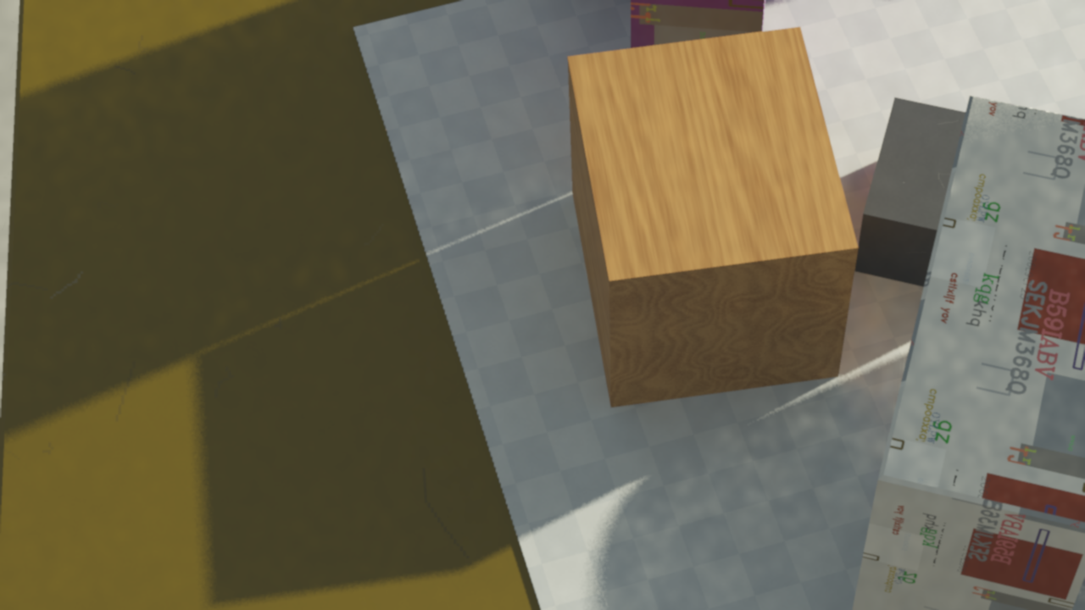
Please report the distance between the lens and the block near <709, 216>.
57.3 centimeters

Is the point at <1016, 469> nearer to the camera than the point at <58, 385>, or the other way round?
the point at <1016, 469>

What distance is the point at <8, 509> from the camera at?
60.7 centimeters

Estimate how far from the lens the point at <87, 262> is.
65.0 centimeters

